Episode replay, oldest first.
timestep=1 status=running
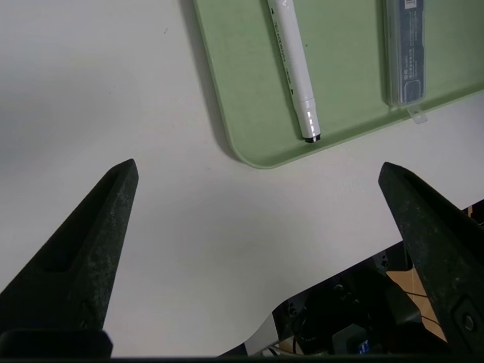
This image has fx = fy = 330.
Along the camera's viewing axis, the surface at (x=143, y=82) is 22.8 centimetres out.
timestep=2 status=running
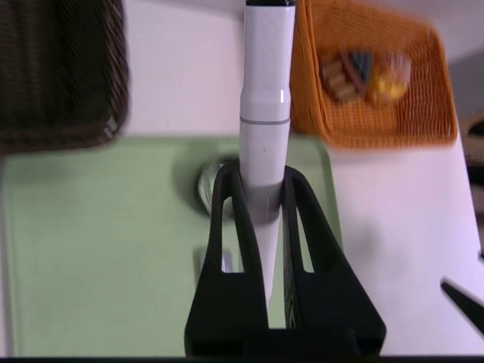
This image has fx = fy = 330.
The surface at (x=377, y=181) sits 52.4 centimetres from the camera.
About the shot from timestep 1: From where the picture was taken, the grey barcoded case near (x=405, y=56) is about 29.0 centimetres away.
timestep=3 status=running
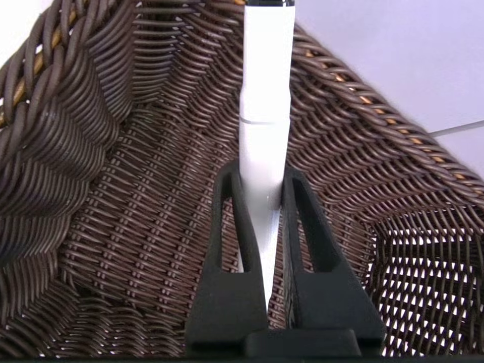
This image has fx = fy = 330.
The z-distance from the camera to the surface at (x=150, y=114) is 21.4 centimetres.
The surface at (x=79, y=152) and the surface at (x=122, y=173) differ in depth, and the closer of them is the surface at (x=79, y=152).
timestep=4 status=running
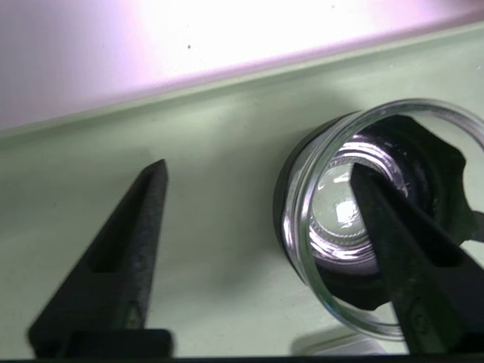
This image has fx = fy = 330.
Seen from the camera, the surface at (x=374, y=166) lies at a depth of 14.6 centimetres.
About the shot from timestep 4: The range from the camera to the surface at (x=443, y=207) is 12.8 centimetres.
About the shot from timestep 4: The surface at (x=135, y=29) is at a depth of 13.8 centimetres.
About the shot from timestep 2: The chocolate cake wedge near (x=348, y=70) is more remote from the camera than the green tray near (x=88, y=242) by 16.7 centimetres.
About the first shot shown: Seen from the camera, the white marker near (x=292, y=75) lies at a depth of 25.6 centimetres.
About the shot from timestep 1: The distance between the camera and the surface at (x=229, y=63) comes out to 24.6 centimetres.
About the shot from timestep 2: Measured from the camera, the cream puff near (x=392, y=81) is 48.9 centimetres away.
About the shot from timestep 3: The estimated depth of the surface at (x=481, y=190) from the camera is 20.5 centimetres.
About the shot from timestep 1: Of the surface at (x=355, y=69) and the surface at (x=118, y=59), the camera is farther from the surface at (x=355, y=69).
